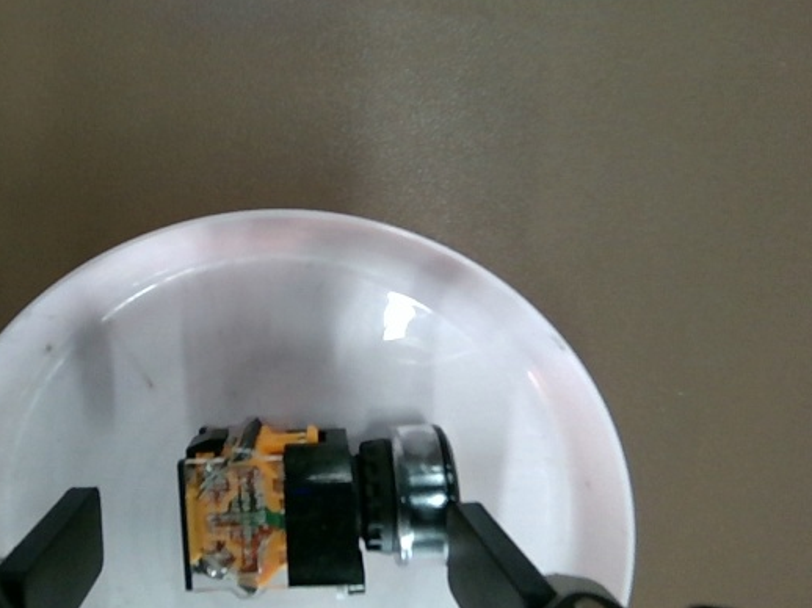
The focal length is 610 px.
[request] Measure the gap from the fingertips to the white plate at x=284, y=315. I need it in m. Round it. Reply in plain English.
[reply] approx 0.05 meters
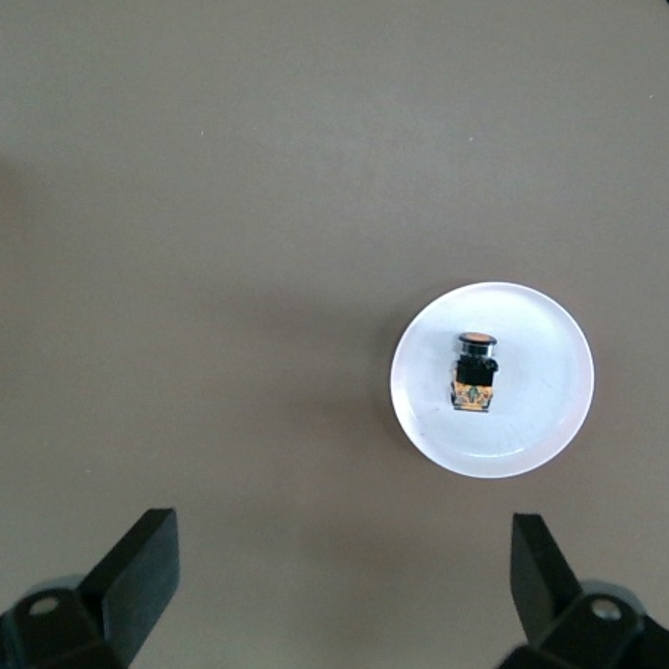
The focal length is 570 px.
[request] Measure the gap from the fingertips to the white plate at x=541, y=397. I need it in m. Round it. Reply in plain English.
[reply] approx 0.40 meters
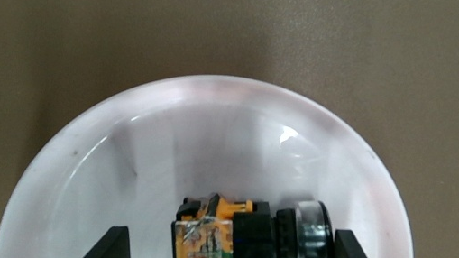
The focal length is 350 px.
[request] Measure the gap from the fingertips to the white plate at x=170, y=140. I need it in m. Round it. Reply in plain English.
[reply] approx 0.05 meters
